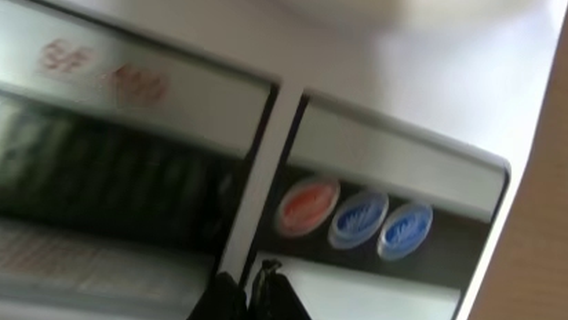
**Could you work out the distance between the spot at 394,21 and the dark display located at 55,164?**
73 millimeters.

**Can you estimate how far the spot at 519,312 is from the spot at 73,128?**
159 millimeters.

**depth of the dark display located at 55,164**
79 millimeters.

